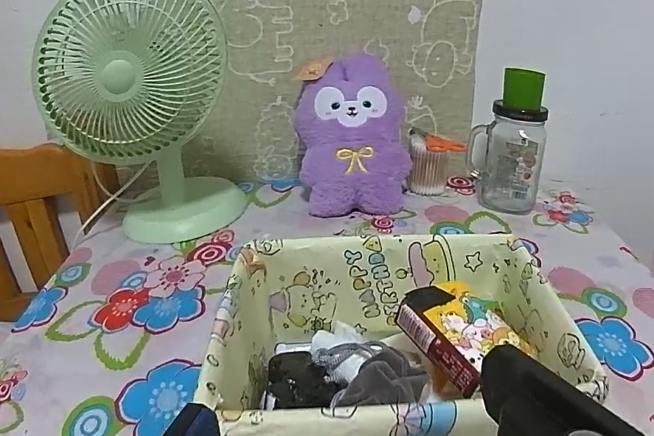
Judging by the image, how wide do you think the purple plush toy is? Tell me briefly.
For the purple plush toy, the width is 12.5 cm.
how far apart the purple plush toy at (x=357, y=162) and the green fan at (x=128, y=59)
Answer in a sentence.
The 3D distance between the purple plush toy at (x=357, y=162) and the green fan at (x=128, y=59) comes to 29.0 cm.
The green fan or the purple plush toy, farther from camera? Answer in a sentence.
Of the green fan and the purple plush toy, the one with the larger depth is the purple plush toy.
